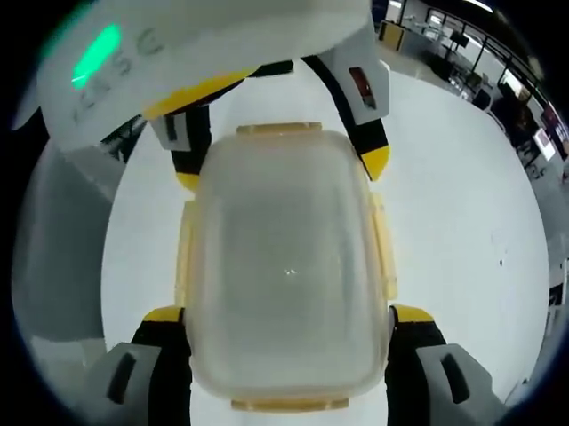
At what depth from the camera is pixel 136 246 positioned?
16.8 cm

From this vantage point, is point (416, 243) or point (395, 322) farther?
point (416, 243)

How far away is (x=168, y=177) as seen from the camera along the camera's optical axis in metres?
0.200

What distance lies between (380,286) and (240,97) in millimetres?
318

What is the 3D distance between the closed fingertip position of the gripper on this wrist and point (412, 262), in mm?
119

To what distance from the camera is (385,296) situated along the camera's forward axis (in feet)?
0.262

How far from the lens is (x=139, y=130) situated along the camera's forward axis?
0.250 m

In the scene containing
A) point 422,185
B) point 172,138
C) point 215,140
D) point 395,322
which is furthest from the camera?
point 215,140

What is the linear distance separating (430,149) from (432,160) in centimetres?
2.4

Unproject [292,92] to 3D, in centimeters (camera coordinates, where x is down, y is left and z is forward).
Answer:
(-20.5, -0.8, 25.7)

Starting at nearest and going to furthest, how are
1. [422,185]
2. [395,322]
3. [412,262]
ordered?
[395,322] → [412,262] → [422,185]

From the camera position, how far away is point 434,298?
0.139 m

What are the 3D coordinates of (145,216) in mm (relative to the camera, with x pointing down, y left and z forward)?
(-2, 171, 181)

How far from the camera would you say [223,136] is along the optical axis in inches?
8.68

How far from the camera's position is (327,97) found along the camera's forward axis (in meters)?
0.252

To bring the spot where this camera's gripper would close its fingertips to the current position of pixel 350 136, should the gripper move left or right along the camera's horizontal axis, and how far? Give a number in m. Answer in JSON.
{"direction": "right", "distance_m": 0.027}

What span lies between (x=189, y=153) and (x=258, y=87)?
24.4 centimetres

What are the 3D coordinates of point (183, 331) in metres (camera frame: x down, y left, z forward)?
(0.057, 0.052, 0.071)

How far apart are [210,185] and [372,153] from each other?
0.351 ft

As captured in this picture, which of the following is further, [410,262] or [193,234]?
[410,262]

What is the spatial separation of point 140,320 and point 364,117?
0.268 m

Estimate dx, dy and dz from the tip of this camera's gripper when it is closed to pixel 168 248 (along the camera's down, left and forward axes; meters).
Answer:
(-0.025, 0.135, 0.039)

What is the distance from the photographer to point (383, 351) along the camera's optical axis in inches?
2.74

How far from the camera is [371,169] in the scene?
0.122 metres

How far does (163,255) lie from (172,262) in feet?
0.053

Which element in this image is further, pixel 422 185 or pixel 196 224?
pixel 422 185

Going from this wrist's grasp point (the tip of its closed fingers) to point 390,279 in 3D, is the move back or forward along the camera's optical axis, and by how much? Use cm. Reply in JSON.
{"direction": "back", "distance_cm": 4.6}
